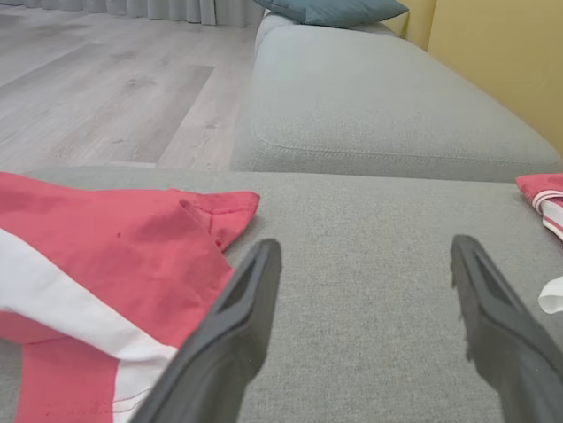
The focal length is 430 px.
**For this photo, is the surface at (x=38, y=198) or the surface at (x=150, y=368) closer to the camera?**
The surface at (x=150, y=368).

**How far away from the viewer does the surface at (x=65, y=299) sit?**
24.7 cm.

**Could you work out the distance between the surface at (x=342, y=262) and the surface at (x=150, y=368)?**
14.5 cm.

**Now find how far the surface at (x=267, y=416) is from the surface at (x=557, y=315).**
20.1 cm.

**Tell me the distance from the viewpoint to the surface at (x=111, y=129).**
154.3 cm.

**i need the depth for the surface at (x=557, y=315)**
26.5 cm.

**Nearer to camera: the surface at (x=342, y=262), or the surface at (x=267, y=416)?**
The surface at (x=267, y=416).

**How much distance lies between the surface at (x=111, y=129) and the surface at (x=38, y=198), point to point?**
127.7 cm.

